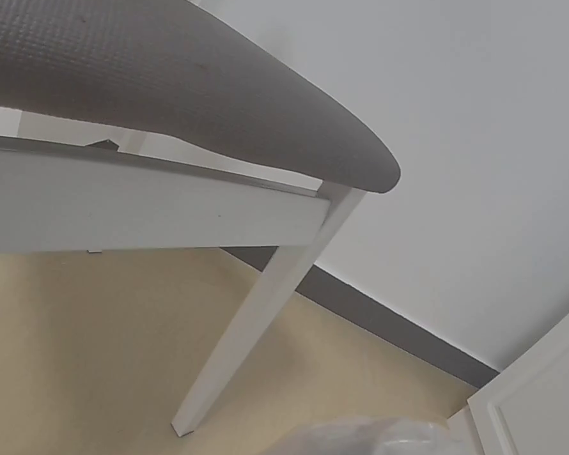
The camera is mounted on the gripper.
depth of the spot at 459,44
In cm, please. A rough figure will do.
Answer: 56 cm
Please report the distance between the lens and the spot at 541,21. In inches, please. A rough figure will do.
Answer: 20 in
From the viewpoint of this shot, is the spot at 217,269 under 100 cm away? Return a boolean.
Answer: True
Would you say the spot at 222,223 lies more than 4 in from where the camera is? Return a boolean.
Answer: True
